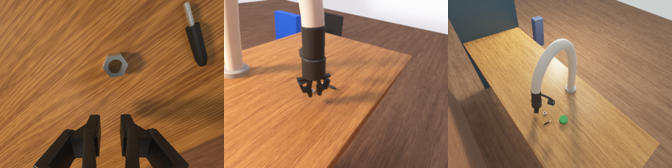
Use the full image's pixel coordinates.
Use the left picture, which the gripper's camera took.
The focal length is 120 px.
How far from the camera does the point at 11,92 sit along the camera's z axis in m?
0.12

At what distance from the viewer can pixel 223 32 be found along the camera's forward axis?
0.11 meters

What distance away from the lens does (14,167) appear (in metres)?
0.18

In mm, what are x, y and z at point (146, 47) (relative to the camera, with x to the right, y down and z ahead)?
(31, -32, 108)

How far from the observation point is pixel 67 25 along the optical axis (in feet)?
0.31

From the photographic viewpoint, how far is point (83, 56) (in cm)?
10.8

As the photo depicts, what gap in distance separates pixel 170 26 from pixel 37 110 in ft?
0.52

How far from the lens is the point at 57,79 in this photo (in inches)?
4.59

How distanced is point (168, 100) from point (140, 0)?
103 mm

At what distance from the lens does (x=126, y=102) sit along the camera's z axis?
13.5 centimetres

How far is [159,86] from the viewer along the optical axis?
0.13 m

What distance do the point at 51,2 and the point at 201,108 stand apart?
0.19m

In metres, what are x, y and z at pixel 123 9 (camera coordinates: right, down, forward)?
(0.008, -0.057, 0.093)

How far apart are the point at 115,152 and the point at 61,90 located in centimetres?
12.9

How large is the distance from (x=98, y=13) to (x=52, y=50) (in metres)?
0.05

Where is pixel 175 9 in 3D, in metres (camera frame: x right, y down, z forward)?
(0.049, -0.057, 0.096)

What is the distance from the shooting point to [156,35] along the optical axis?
10.4cm

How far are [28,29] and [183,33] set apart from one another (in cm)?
12.8
